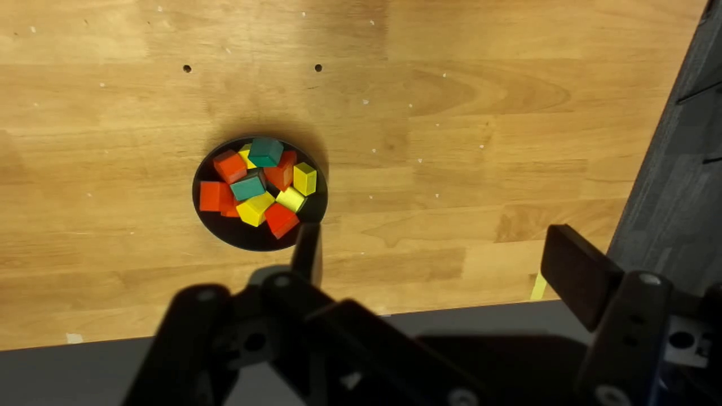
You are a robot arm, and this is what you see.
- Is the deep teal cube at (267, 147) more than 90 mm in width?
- No
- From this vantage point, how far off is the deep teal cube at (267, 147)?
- 536 mm
